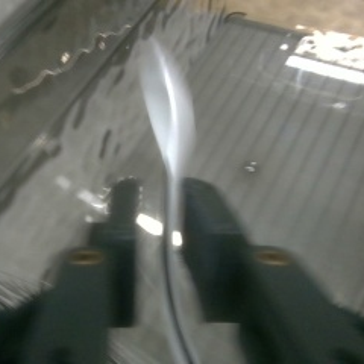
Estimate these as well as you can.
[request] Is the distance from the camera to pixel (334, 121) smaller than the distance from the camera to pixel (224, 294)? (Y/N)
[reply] N
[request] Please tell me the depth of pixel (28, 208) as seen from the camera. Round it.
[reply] about 15 centimetres
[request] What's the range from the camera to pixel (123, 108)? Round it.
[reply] about 19 centimetres
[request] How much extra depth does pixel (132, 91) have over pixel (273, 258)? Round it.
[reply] about 12 centimetres
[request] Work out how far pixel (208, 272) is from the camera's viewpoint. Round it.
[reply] about 8 centimetres
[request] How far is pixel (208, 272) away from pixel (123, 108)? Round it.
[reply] about 14 centimetres
